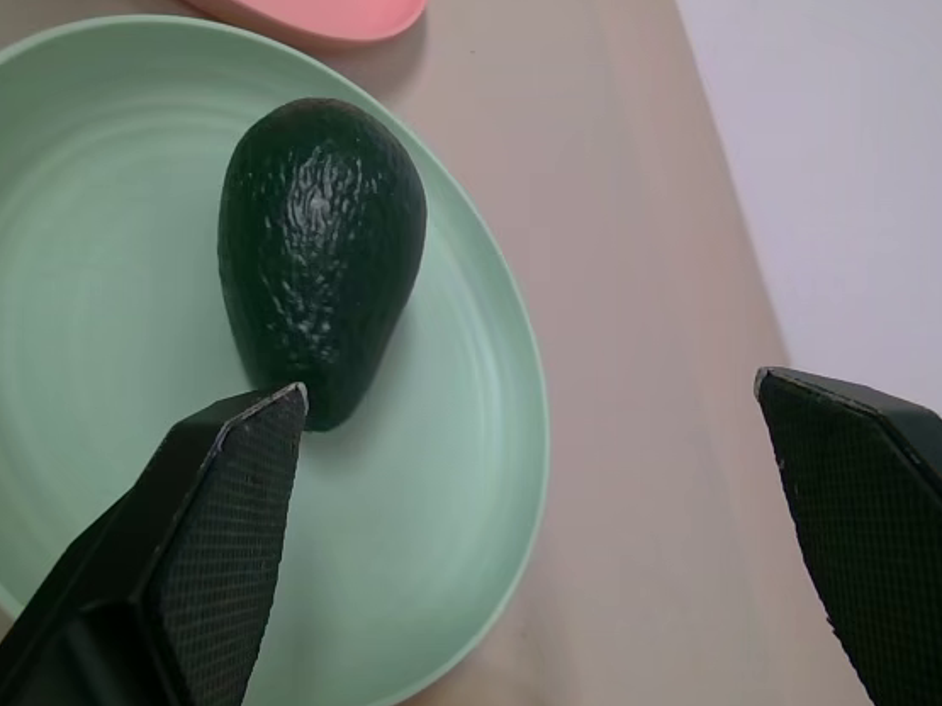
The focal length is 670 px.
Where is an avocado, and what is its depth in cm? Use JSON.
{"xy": [323, 211], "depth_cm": 16.0}
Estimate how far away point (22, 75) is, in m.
0.14
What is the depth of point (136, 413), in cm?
15.6
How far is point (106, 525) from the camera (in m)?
0.06
